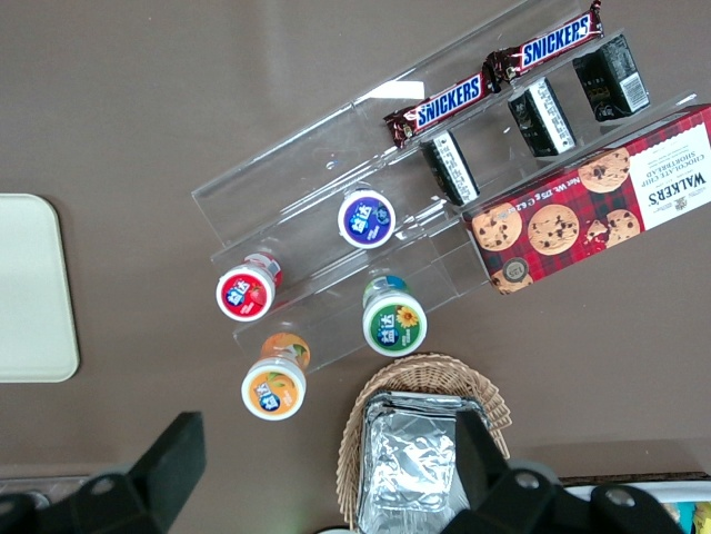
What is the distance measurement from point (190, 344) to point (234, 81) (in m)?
0.348

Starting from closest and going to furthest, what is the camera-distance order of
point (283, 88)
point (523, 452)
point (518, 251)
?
1. point (518, 251)
2. point (283, 88)
3. point (523, 452)

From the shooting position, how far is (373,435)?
1.833ft

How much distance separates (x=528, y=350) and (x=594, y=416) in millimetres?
148

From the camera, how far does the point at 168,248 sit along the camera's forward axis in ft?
1.891

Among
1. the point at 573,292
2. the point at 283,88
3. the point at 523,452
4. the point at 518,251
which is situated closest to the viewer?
the point at 518,251

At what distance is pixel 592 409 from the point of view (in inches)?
25.24

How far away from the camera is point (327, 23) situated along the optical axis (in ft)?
1.723

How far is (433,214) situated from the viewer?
0.544 meters

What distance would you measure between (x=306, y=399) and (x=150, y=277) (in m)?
0.268

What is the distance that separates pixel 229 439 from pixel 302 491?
13.3cm

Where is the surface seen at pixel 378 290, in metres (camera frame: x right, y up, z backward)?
(0.015, -0.025, -0.408)

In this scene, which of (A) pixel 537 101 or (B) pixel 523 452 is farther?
(B) pixel 523 452

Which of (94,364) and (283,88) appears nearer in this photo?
(283,88)

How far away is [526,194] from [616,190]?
0.074 metres

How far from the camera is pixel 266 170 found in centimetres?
55.3

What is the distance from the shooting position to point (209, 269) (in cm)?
58.3

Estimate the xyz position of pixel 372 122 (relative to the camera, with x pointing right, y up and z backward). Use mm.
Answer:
(13, 174, -546)

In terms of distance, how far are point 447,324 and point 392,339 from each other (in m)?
0.242

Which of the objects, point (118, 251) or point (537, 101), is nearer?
point (537, 101)

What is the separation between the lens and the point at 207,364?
24.12 inches

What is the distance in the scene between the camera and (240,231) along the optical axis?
569 mm

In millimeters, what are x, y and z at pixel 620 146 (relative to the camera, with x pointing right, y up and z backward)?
(221, 100, -380)
